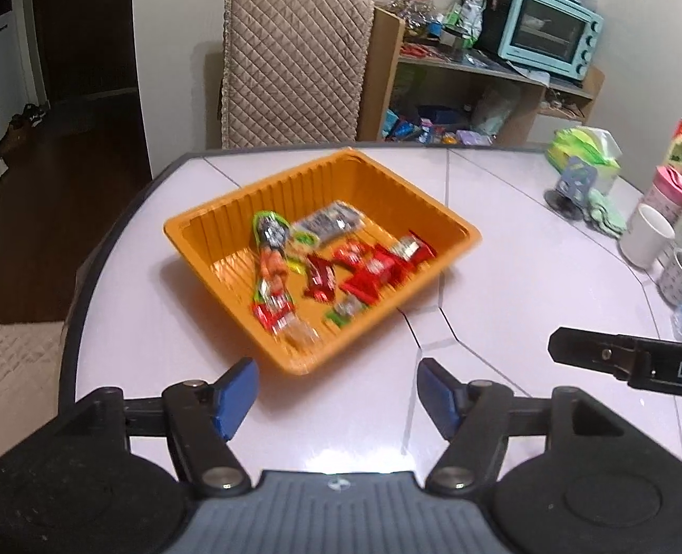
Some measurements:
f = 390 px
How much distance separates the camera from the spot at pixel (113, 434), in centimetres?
6.9 centimetres
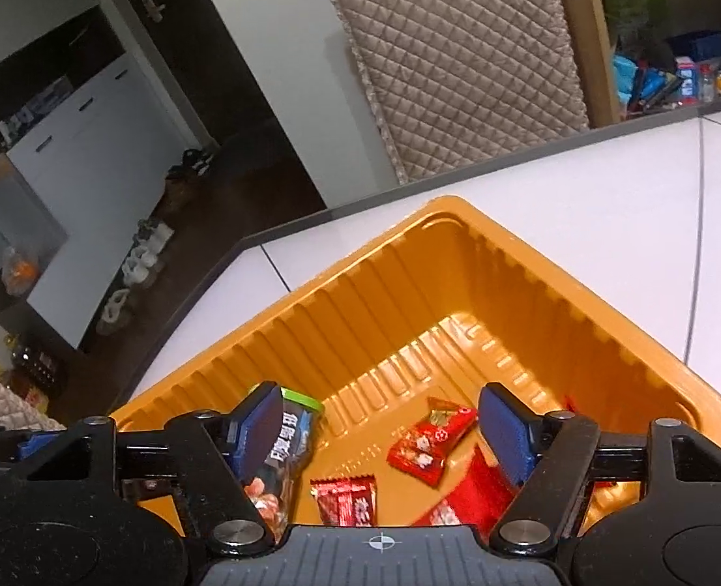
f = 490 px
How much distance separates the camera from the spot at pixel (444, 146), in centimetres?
99.6 centimetres
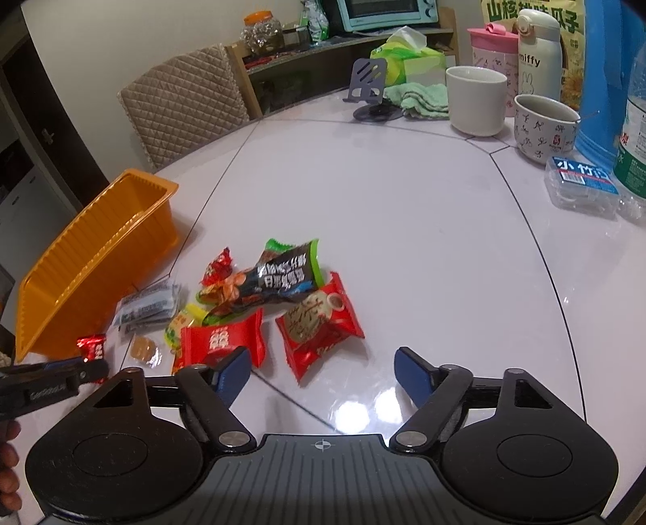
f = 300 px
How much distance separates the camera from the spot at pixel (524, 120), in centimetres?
24.9 centimetres
